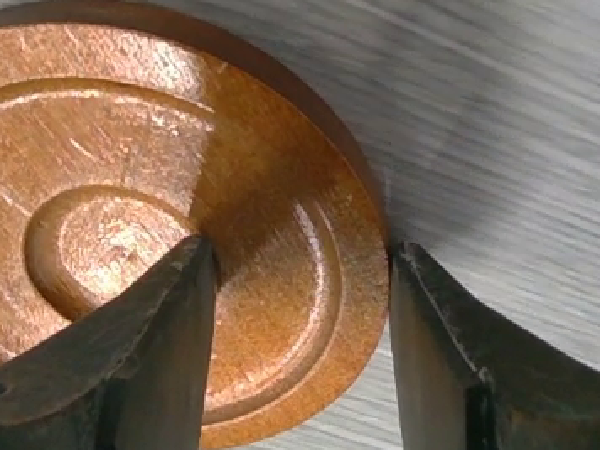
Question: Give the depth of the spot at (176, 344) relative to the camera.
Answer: Estimated at 10.3 cm.

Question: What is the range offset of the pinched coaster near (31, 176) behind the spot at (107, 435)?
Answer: About 7.0 cm.

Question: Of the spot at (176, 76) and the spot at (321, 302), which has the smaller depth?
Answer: The spot at (176, 76), by the look of it.

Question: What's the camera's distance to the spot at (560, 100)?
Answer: 12.8 cm from the camera.

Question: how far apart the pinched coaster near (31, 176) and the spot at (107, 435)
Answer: I'd say 8.3 cm.

